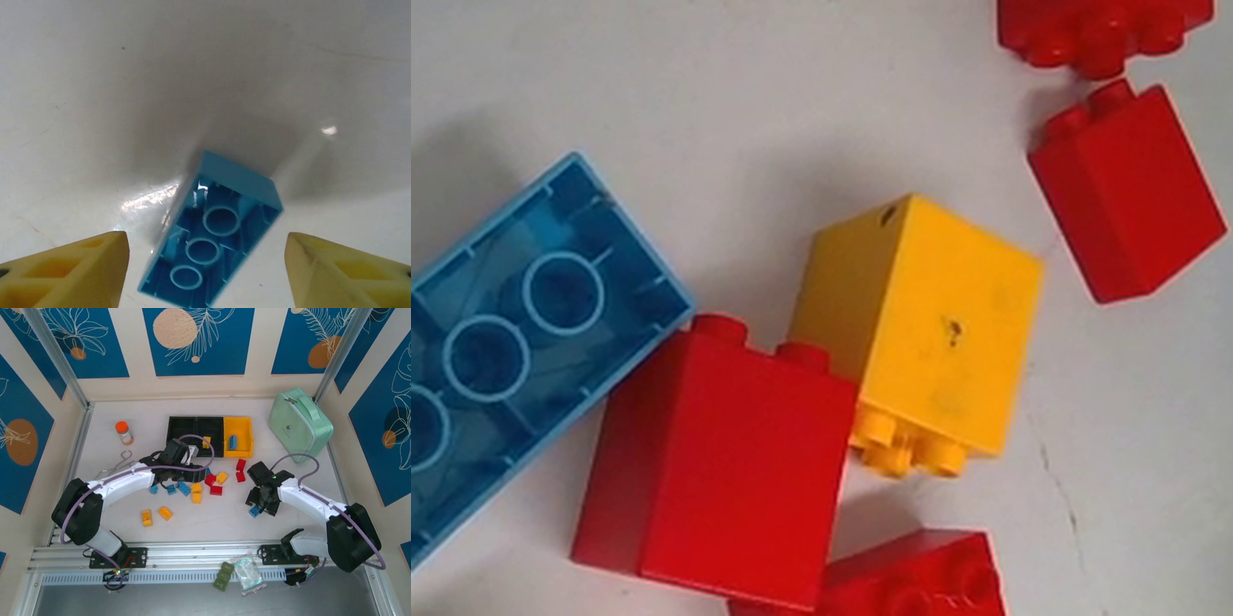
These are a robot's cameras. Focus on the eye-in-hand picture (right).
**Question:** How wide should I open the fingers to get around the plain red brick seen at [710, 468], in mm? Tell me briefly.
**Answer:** Just about 42 mm.

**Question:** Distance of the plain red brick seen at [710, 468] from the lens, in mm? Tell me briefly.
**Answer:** Depth: 164 mm.

